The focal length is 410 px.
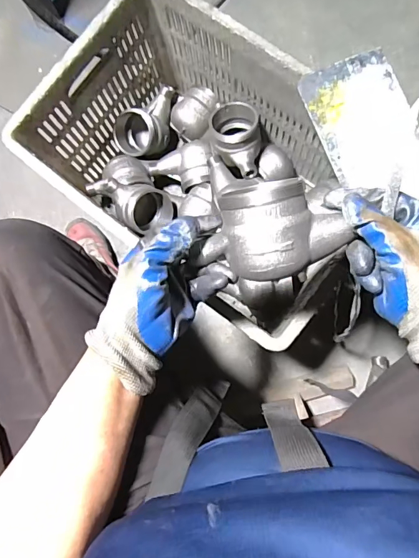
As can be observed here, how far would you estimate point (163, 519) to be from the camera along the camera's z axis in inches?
8.67

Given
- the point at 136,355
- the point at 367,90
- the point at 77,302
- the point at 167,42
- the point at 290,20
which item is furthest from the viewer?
the point at 290,20

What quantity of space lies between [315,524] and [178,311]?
0.664 ft

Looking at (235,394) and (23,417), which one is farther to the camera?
(235,394)

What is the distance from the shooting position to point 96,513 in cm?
30.4

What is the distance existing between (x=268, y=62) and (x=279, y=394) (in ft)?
1.72

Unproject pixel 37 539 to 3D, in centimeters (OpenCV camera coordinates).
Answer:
(-11.5, 17.5, 27.7)

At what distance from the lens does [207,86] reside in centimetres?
72.1

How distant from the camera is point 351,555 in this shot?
0.634 ft

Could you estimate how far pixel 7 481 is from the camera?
0.30 metres

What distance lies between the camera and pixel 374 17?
79.0 centimetres

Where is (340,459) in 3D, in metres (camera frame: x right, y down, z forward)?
(0.096, 0.133, 0.304)

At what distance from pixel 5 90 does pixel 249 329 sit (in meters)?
0.73

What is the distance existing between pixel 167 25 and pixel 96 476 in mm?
632

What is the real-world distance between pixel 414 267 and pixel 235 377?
0.49 metres

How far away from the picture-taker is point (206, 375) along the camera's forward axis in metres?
0.76

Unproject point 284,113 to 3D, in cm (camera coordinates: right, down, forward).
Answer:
(11.6, -25.6, 64.1)

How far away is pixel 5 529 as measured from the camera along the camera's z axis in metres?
0.28

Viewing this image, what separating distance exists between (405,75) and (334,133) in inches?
16.07

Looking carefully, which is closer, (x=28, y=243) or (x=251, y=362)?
(x=28, y=243)

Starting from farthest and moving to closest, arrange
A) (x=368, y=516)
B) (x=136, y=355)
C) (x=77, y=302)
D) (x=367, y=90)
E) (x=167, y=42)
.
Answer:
(x=167, y=42) → (x=367, y=90) → (x=77, y=302) → (x=136, y=355) → (x=368, y=516)

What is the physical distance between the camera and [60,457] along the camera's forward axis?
1.029 ft

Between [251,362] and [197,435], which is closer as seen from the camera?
[197,435]
